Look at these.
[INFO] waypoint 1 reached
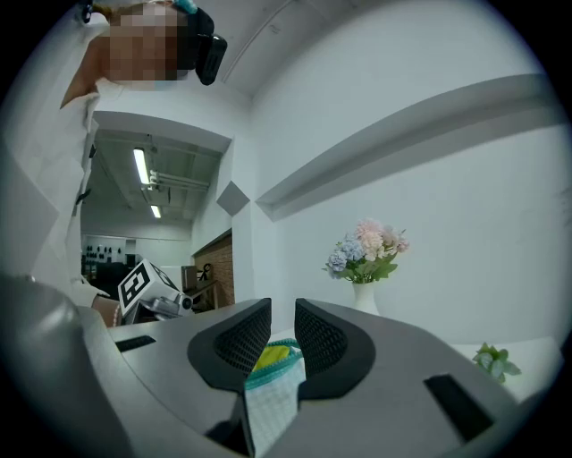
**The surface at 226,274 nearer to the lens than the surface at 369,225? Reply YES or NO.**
NO.

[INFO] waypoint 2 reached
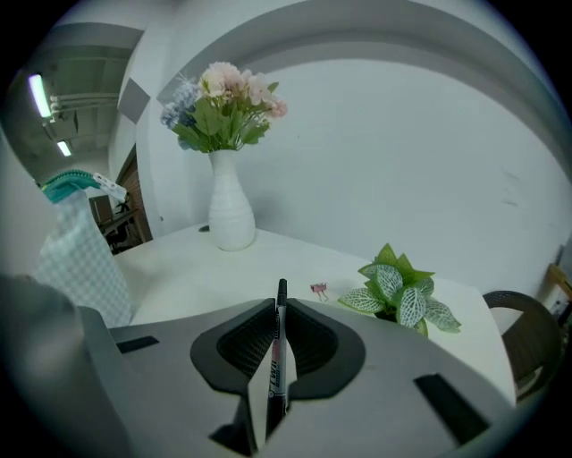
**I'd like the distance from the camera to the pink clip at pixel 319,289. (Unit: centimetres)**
17.7

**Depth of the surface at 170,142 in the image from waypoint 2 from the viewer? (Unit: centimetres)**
54.7

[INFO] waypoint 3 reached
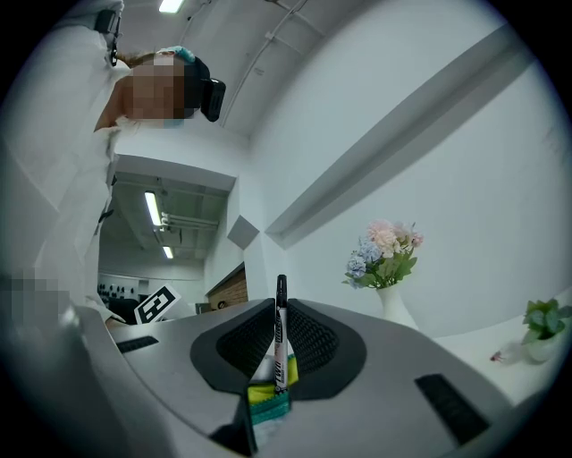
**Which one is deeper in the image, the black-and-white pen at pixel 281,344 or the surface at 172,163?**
surface at 172,163

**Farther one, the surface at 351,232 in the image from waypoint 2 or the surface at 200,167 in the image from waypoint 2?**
surface at 200,167 in the image from waypoint 2

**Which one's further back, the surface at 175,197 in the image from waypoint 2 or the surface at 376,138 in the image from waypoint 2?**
surface at 175,197 in the image from waypoint 2

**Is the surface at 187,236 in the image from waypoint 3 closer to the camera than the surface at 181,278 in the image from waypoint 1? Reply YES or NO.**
NO.

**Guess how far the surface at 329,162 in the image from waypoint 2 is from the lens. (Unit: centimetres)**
37.5

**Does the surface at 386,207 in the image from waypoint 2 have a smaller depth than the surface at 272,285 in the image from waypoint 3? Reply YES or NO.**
YES.

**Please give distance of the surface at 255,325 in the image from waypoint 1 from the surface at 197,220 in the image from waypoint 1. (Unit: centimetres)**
421.3

